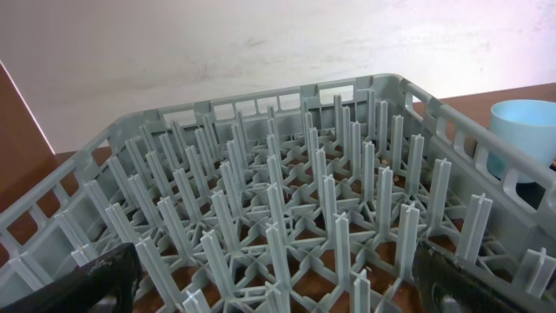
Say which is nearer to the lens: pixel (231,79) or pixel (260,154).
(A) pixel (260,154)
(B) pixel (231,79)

A

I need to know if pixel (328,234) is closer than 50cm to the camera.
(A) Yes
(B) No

A

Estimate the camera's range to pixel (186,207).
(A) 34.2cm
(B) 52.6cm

A

